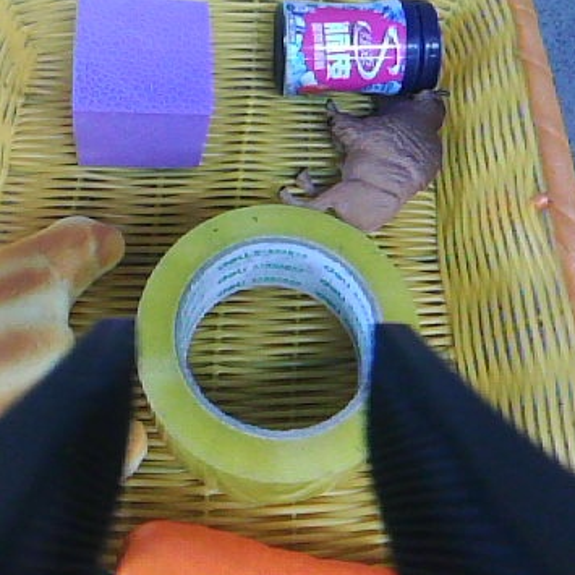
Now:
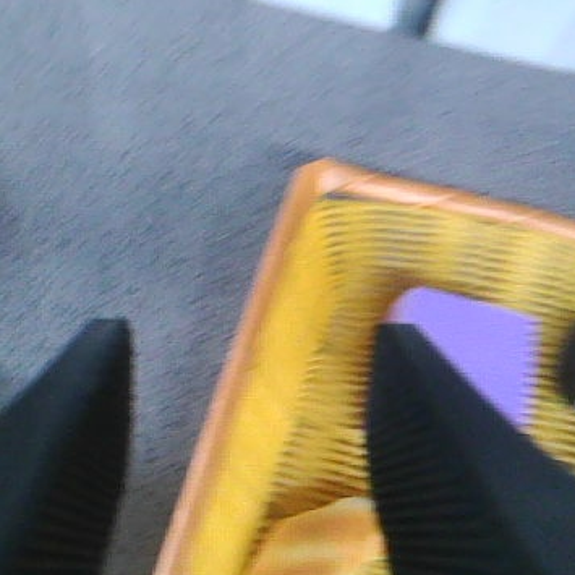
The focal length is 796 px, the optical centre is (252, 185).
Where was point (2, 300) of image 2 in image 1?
out of view
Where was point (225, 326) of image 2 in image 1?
out of view
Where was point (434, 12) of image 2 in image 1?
out of view
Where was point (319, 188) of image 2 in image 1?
out of view
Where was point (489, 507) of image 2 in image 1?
on the gripper
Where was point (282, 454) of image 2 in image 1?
out of view
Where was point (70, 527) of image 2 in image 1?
on the gripper
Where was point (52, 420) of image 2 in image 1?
on the gripper
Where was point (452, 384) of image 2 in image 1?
on the gripper
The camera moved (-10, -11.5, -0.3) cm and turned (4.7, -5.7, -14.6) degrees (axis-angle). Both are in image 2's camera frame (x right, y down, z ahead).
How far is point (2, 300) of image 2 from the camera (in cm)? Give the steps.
Same point in image 1: out of view, so can't triangulate
Depth by eye: about 43.2 cm
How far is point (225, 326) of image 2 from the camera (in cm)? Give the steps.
Same point in image 1: out of view, so can't triangulate
Depth by eye: about 43.2 cm
